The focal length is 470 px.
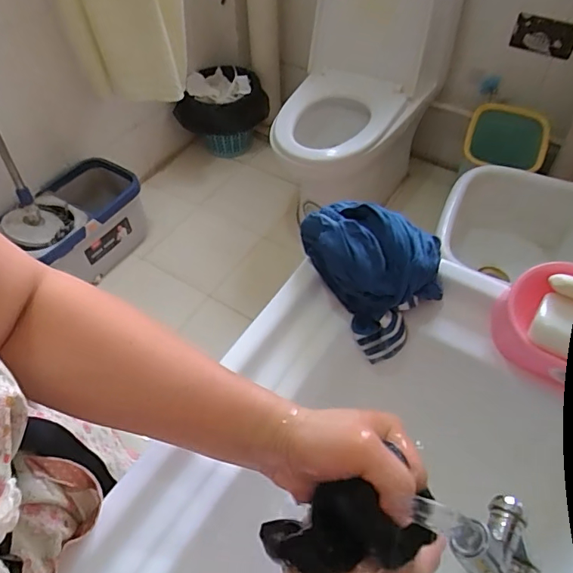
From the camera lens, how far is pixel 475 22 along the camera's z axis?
147.3 centimetres

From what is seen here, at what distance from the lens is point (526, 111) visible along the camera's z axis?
1.501 meters

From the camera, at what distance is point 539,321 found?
0.456m

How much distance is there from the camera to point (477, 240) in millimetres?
1413

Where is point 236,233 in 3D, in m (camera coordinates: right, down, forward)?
(-0.184, -0.198, 1.761)

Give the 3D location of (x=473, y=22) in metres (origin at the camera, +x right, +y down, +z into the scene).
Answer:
(0.583, -0.824, 1.478)

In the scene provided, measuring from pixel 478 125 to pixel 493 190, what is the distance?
44.5 cm

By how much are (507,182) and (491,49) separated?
0.533 m

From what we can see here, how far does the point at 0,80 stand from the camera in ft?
4.940

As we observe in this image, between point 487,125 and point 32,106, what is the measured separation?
1.529m

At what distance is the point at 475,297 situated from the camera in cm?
52.7

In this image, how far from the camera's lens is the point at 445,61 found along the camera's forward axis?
1436 millimetres

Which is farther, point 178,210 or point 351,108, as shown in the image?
point 178,210

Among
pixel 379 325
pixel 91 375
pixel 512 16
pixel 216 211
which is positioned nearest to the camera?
pixel 91 375

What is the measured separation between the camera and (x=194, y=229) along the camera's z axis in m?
1.861

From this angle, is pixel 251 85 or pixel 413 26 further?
pixel 251 85

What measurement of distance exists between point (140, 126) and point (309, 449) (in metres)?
1.622

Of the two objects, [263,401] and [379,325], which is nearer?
[263,401]

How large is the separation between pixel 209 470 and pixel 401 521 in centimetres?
20.7

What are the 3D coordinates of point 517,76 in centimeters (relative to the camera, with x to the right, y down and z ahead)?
(75.5, -68.6, 155.0)

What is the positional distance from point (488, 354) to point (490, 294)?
0.218 feet

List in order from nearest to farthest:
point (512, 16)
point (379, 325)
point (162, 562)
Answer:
point (162, 562) < point (379, 325) < point (512, 16)

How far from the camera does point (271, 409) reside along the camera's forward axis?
31.1cm
